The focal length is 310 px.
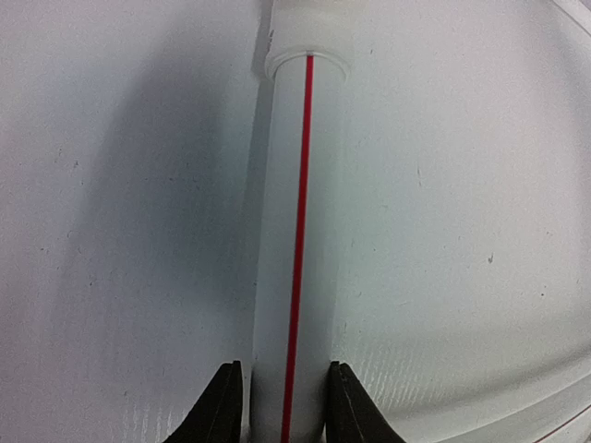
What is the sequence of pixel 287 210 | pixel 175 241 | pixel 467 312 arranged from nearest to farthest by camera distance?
pixel 287 210 < pixel 175 241 < pixel 467 312

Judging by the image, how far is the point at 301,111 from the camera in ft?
0.296

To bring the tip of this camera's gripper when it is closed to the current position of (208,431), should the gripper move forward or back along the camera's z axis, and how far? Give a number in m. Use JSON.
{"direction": "back", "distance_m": 0.037}

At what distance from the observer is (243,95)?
0.413 feet

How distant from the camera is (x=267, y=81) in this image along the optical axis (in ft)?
0.422

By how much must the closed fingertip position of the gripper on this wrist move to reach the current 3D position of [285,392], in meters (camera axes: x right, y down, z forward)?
(-0.001, -0.002, -0.015)

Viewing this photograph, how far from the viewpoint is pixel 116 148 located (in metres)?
0.113

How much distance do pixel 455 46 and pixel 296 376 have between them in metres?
0.195

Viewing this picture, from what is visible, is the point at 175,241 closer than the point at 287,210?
No

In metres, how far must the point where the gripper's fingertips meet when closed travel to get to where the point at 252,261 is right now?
0.045

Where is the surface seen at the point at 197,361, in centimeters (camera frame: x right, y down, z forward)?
(-3.5, 5.6, 11.0)

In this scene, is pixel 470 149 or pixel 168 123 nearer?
pixel 168 123

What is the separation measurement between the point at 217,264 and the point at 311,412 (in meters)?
0.063

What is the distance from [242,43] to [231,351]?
0.434ft

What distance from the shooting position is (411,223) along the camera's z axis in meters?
0.133

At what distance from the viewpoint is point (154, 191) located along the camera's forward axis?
11.5cm

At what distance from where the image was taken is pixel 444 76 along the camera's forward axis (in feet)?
0.490

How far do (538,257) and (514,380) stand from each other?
76 millimetres

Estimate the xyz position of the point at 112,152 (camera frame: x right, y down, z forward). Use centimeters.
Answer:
(-7.1, -2.6, 11.3)

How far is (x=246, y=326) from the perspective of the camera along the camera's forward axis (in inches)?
4.53

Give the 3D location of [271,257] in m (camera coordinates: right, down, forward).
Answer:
(-0.004, 0.012, 0.089)

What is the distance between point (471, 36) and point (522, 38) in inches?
2.88

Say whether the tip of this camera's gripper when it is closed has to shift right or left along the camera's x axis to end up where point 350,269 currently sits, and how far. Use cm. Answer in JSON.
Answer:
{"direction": "right", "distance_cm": 2.5}

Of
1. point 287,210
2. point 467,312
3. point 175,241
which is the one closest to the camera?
point 287,210

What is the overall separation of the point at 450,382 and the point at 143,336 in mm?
144

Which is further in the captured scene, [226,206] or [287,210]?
[226,206]

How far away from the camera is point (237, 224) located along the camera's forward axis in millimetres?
119
